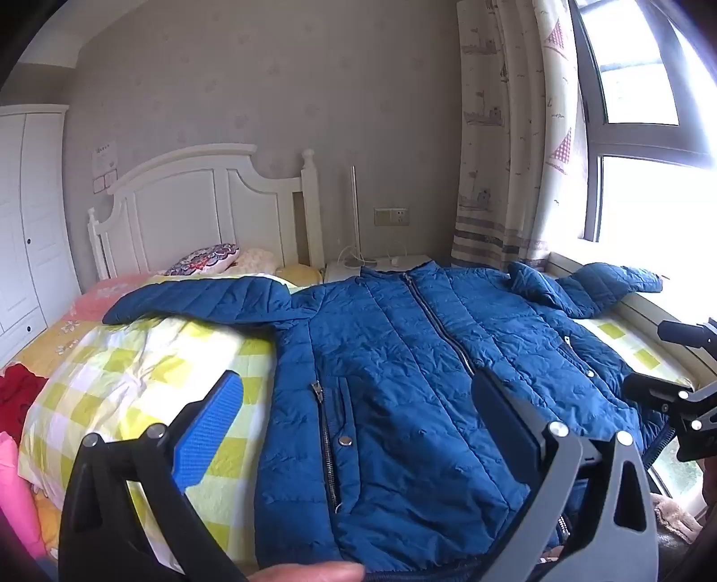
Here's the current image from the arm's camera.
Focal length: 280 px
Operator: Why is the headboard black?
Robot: The headboard isn't black; it's white.
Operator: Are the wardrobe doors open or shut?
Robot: The wardrobe doors are shut.
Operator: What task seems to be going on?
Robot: Someone seems to be using grippers to fold a jacket laid out on a bed.
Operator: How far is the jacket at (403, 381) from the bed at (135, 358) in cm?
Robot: 42.2
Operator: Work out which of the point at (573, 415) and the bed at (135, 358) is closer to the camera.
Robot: point at (573, 415)
